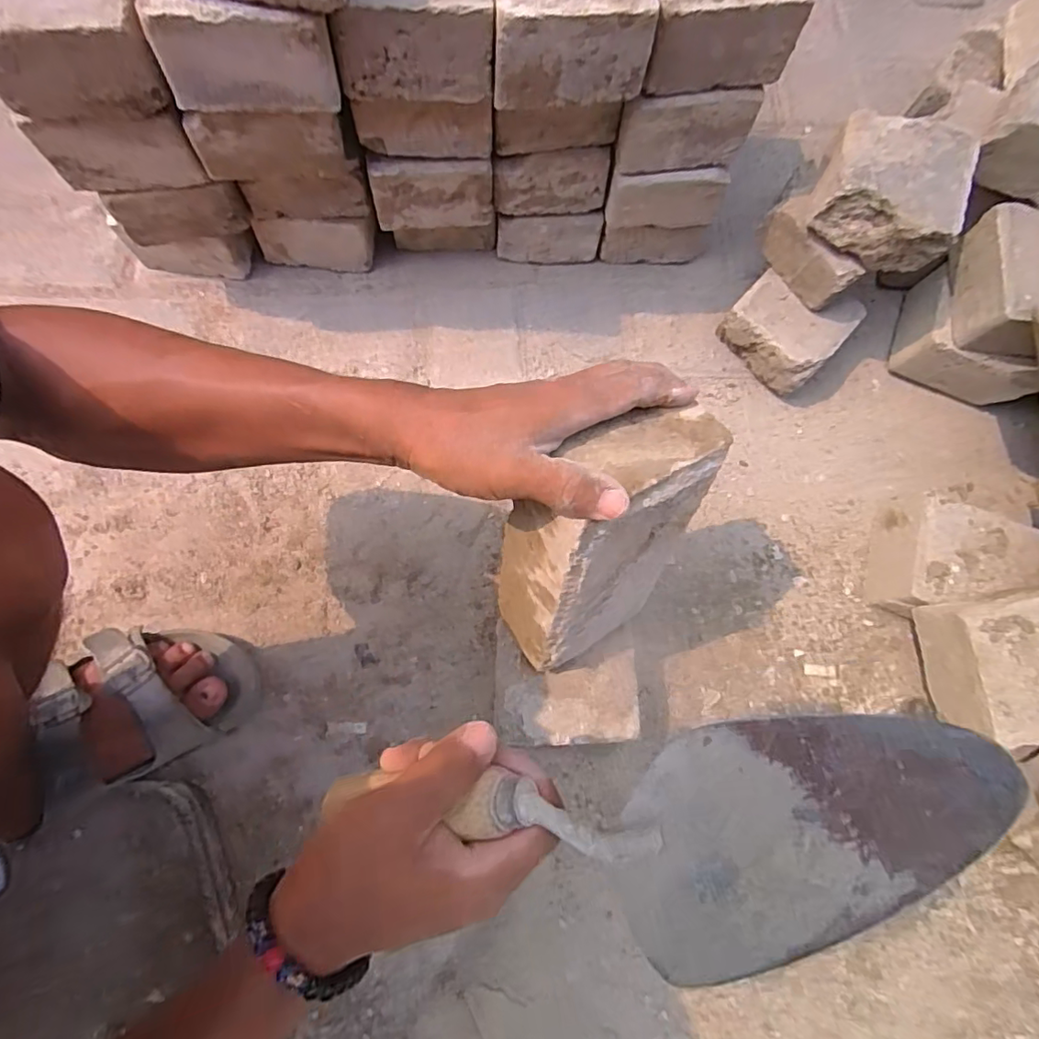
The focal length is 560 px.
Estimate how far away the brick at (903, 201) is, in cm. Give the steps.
Endpoints: (810, 193), (970, 193)
Real span ≈ 13.6 cm
Span in pixels = 970 − 810 = 160 px
Distance from the camera = focal length × real span ÷ span in pixels = 560 × 13.6 ÷ 160 = 47.6 cm
